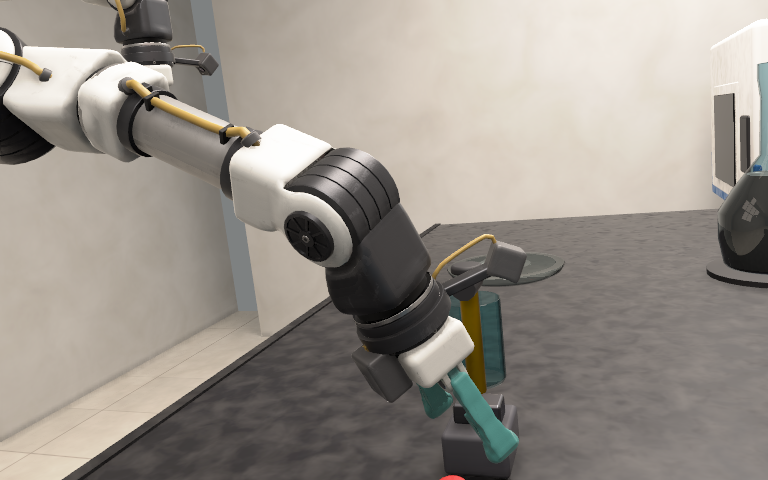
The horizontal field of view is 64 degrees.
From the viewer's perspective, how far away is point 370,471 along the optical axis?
0.73m

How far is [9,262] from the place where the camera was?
10.399ft

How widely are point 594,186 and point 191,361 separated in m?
2.69

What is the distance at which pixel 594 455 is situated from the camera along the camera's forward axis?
28.19 inches

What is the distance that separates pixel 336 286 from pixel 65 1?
12.853ft

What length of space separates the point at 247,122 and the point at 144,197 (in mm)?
858

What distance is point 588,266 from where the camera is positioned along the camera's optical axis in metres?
1.59

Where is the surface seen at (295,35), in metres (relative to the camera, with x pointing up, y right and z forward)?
(1.261, -0.546, 3.815)

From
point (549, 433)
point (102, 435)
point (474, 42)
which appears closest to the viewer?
point (549, 433)

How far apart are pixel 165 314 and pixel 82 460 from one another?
1.56 meters

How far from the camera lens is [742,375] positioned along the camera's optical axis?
0.88 meters

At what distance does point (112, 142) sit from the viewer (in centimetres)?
45.7

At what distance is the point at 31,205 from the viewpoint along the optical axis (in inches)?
130.19

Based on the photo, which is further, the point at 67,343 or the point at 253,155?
the point at 67,343

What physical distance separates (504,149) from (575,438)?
2919 millimetres

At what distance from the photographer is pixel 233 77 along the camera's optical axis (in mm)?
4009

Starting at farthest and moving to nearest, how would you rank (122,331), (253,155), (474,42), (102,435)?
1. (122,331)
2. (474,42)
3. (102,435)
4. (253,155)

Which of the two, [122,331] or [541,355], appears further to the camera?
[122,331]

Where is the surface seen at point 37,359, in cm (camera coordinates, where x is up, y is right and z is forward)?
(-63.7, -184.6, 329.7)

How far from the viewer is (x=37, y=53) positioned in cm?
47.2

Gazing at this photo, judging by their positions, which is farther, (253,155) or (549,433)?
(549,433)

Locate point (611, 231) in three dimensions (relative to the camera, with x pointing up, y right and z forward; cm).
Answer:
(2.8, 74.2, 201.9)

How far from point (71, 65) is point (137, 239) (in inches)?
151.19
